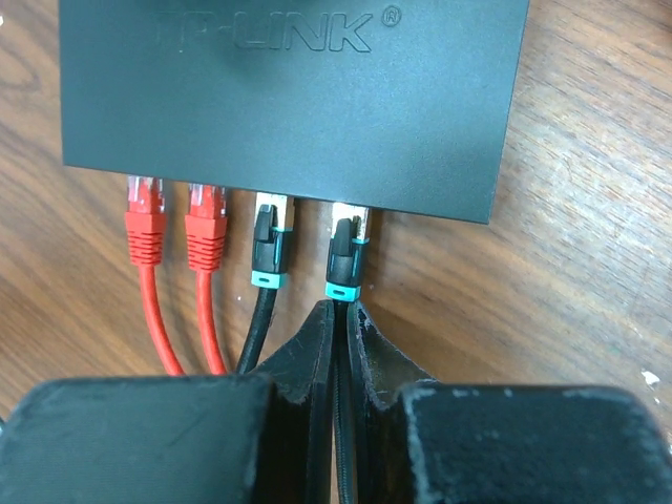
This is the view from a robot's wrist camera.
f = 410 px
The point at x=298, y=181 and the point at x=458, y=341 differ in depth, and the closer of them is the point at x=298, y=181.
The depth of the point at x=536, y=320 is 5 inches.
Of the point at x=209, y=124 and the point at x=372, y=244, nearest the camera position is the point at x=209, y=124.
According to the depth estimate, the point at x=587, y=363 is 5 inches from the camera.
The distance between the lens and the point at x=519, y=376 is 6 inches.
